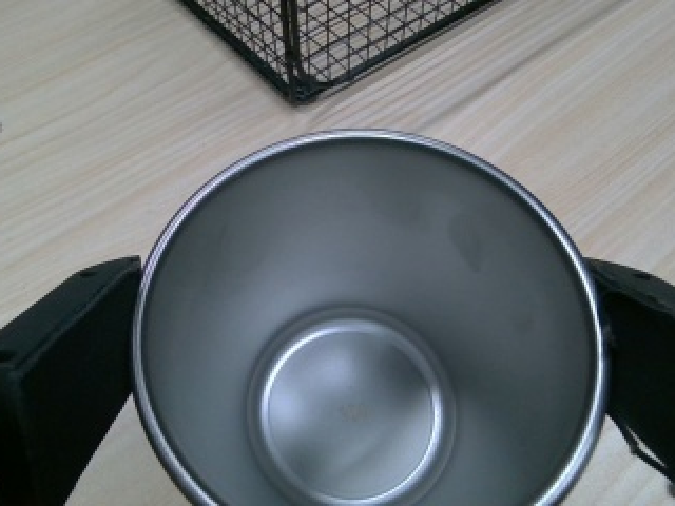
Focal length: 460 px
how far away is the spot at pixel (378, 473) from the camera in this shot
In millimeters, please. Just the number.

102

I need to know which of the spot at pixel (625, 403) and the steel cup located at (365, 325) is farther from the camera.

steel cup located at (365, 325)

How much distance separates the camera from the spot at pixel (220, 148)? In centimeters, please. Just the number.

23.7

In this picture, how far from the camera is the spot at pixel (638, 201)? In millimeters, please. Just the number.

217

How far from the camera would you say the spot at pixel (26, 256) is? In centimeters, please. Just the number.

20.6

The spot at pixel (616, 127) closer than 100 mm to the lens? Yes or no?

No

